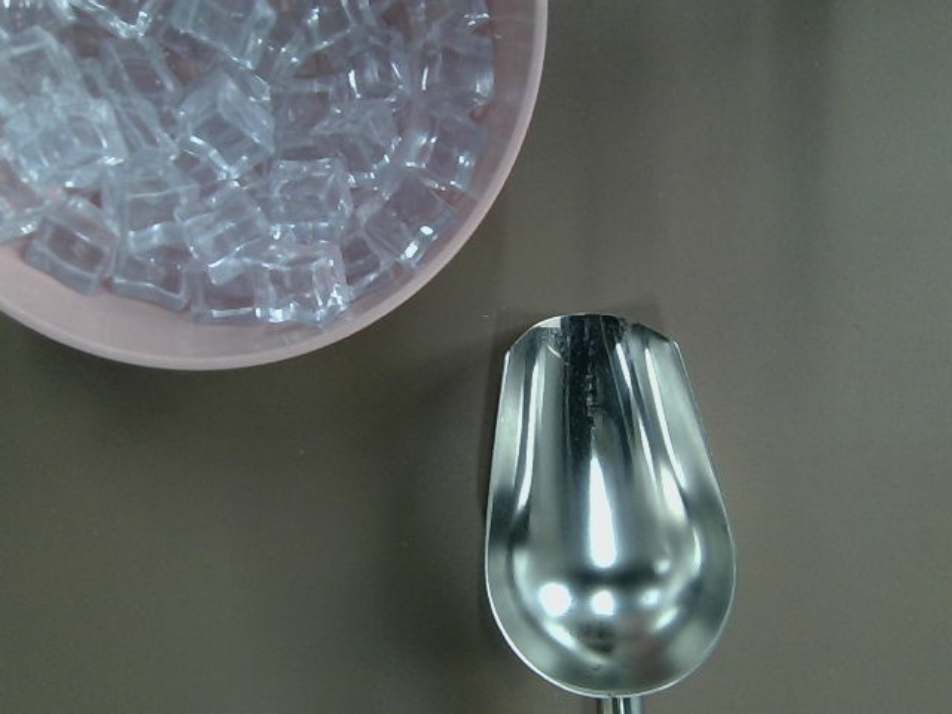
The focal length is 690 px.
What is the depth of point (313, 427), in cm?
30.0
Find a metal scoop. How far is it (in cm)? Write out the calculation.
Pixel: (610, 543)
Endpoints: (488, 514), (726, 514)
Apparent size = 726 - 488 = 238 px
Real size ≈ 9.5 cm
Depth = focal length × real size / apparent size = 690 × 9.5 / 238 = 27.5 cm
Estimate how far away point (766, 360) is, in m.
0.300
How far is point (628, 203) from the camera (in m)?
0.292
